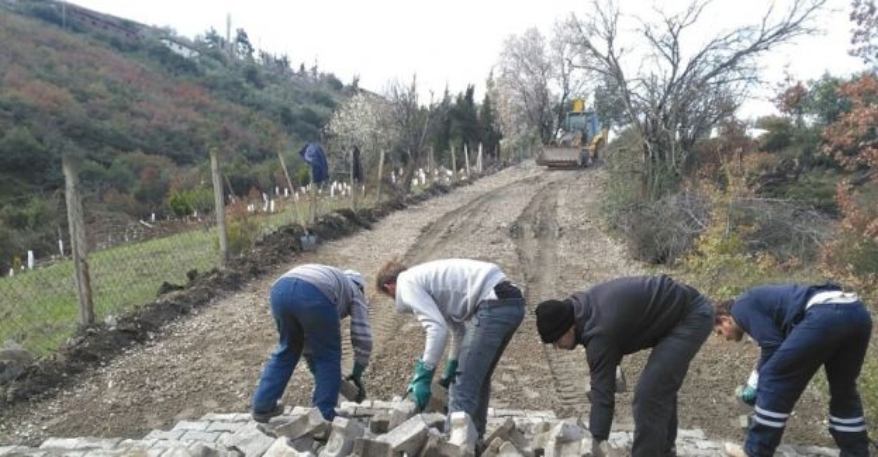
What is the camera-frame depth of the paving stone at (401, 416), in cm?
367.6
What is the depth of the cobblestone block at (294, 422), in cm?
351.6
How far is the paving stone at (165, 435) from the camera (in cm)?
417.0
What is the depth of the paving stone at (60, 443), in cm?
409.8
